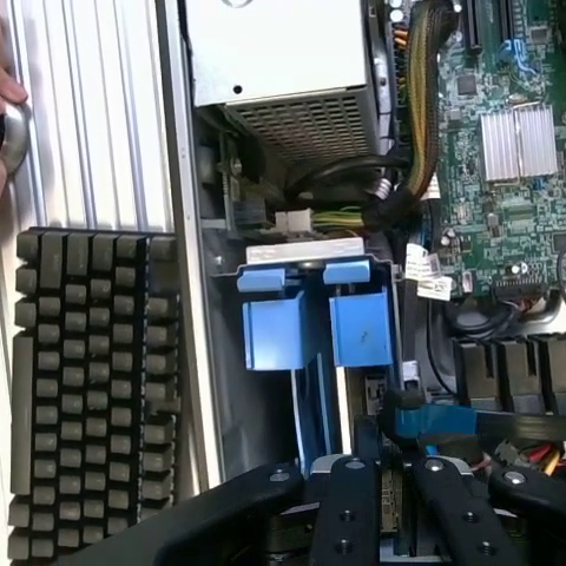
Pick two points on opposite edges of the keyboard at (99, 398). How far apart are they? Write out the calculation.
True size ~ 12.1 cm
Opposite edges: (13, 396), (179, 400)
Size in pixels = sqrt((179 - 13)**2 + (400 - 396)**2) = 166 px
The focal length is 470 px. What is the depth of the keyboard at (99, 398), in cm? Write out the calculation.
Depth = focal length * true size / size in pixels = 470 * 12.1 / 166 = 34.3 cm
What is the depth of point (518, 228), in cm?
29.9
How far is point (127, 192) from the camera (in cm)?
35.0
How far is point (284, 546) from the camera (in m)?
0.10
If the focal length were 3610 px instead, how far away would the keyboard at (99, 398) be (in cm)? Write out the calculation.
Depth = focal length * true size / size in pixels = 3610 * 12.1 / 166 = 263.1 cm
